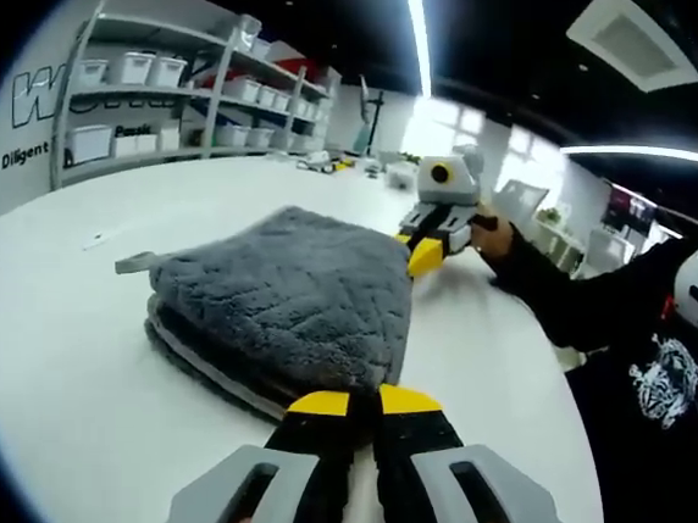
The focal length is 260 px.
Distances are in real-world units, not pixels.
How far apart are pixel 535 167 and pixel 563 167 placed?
2.649 ft

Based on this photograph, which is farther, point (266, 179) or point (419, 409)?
point (266, 179)

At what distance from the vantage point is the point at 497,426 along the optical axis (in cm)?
13.4

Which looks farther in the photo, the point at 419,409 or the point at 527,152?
the point at 527,152

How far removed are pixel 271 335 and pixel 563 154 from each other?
6.899m

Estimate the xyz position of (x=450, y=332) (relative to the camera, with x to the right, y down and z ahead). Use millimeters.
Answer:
(100, 69, 233)

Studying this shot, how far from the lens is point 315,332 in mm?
114

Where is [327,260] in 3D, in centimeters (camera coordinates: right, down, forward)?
(-1.4, -0.1, 17.0)

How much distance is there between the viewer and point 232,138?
257.3 centimetres

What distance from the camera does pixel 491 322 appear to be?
26.3cm

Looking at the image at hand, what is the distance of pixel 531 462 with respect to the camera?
0.101m

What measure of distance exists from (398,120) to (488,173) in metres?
2.354

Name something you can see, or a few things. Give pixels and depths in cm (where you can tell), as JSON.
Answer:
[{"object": "towel", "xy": [294, 300], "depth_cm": 12.6}, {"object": "ceiling light strip", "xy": [417, 34]}, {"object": "white table", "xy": [75, 384]}]

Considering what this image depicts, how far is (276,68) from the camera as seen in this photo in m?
2.414

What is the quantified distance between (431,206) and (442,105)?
5.967 m

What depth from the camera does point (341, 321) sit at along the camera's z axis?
12.1cm

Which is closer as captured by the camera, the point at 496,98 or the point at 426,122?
the point at 496,98

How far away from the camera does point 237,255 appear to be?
152 mm
